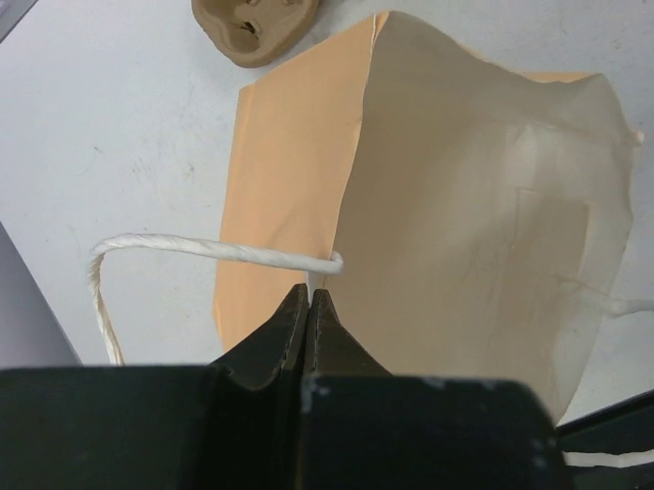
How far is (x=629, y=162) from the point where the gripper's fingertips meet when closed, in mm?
328

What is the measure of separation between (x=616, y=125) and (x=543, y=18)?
0.357ft

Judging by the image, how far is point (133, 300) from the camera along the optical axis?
0.493m

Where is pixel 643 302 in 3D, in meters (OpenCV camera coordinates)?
(0.273, 0.046, 0.341)

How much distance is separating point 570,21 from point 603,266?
0.208m

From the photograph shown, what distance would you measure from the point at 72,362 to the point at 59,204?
0.218 meters

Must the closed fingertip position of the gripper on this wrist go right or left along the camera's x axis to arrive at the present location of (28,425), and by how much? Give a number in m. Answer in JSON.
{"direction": "left", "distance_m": 0.018}

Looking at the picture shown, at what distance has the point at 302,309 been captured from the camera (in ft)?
0.385

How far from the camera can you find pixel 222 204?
441 mm

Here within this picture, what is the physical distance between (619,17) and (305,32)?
0.883 ft

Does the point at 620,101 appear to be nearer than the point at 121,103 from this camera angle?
Yes

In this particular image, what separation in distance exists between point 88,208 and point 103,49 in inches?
7.43

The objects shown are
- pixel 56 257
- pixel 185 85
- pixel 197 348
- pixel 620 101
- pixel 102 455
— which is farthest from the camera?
pixel 56 257

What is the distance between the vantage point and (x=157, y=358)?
0.493 m

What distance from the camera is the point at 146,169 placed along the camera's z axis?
464mm

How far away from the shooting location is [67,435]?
3.0 centimetres

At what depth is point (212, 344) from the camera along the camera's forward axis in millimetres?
467

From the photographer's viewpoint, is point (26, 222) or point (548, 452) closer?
point (548, 452)

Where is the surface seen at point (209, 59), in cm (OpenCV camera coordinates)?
(-12.2, -20.2, 42.5)

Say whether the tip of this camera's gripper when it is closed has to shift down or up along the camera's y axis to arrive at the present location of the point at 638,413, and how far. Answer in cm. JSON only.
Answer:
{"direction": "down", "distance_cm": 12.7}

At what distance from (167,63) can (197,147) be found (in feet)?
0.325

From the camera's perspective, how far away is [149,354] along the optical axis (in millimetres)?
496

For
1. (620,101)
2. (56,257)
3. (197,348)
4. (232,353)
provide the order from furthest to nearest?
(56,257) > (197,348) > (620,101) > (232,353)

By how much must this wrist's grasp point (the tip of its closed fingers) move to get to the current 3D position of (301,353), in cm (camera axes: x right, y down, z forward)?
(0.0, 0.6, -6.0)

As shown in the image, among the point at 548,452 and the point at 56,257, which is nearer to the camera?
the point at 548,452

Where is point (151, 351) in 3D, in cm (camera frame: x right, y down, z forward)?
(-21.4, 12.6, 49.4)

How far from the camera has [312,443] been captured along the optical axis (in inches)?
1.18
